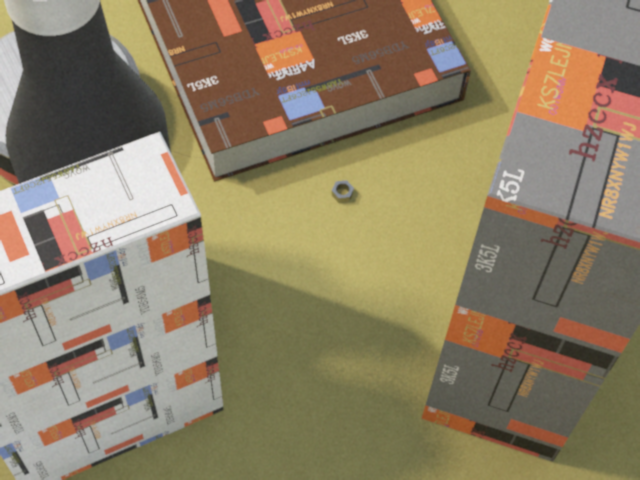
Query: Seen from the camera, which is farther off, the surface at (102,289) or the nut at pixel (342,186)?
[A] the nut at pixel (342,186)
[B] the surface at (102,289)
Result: [A] the nut at pixel (342,186)
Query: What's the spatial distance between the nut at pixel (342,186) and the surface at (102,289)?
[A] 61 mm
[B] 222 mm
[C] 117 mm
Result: [B] 222 mm
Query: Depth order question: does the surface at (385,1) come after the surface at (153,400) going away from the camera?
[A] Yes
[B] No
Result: [A] Yes
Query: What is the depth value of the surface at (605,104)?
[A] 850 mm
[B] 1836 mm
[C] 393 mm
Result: [C] 393 mm
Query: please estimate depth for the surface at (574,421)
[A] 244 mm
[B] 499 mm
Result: [B] 499 mm
